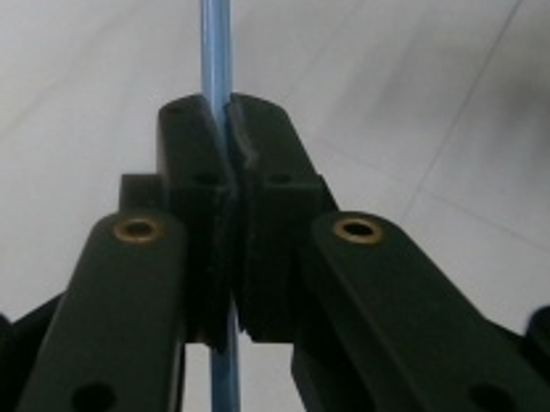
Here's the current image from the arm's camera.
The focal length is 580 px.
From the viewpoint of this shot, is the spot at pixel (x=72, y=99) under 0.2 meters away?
No
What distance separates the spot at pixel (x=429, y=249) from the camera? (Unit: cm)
30.4 centimeters
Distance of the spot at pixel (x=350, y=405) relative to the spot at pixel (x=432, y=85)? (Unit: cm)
32.3 centimeters
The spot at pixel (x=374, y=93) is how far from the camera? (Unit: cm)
36.3 centimeters
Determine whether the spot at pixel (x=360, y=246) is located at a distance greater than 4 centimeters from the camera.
Yes
